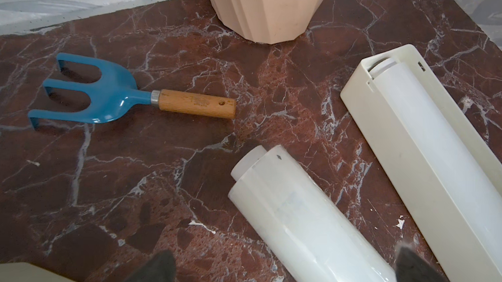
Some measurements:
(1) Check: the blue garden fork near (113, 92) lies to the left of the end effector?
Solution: Yes.
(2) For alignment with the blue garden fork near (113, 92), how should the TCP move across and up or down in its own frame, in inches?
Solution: Go 6.9 inches to the left and 0.8 inches up.
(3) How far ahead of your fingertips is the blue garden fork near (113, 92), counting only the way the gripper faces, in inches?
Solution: 6.4 inches from the fingertips.
